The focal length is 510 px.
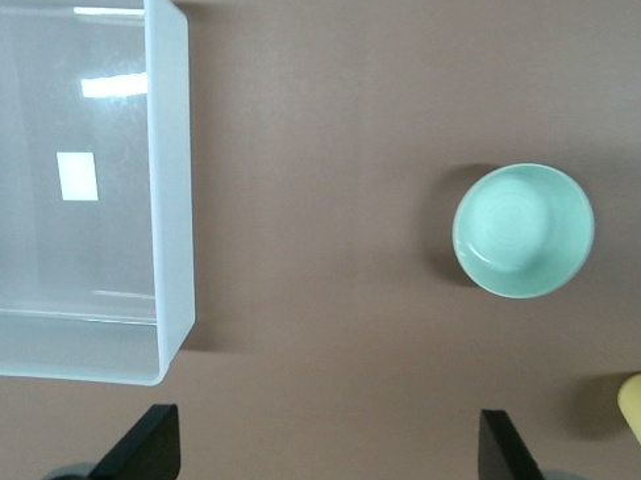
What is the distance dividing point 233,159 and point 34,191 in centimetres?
19.9

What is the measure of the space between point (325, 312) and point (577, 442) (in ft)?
0.993

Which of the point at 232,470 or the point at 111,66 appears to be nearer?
the point at 111,66

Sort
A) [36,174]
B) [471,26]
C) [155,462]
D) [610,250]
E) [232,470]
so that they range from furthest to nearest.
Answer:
[232,470] → [36,174] → [610,250] → [471,26] → [155,462]

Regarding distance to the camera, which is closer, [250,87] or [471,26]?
[471,26]

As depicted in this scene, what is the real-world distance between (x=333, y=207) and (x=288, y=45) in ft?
0.495

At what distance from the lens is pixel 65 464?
1.923ft

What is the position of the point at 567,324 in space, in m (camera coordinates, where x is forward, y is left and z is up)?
(0.489, -0.247, -0.084)

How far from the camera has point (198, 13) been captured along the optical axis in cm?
46.2

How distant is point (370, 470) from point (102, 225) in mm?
378

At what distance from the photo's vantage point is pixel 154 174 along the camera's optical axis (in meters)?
0.403

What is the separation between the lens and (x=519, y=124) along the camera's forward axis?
0.452 m

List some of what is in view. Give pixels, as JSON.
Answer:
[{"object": "clear plastic bin", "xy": [174, 187]}]

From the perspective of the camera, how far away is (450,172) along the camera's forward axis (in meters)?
0.469

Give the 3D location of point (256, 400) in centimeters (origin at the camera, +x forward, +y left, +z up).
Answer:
(54.3, 6.7, -17.0)

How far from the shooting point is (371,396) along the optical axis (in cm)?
52.9

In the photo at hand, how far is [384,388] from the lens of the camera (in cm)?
52.5

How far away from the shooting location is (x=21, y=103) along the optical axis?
49.7 centimetres
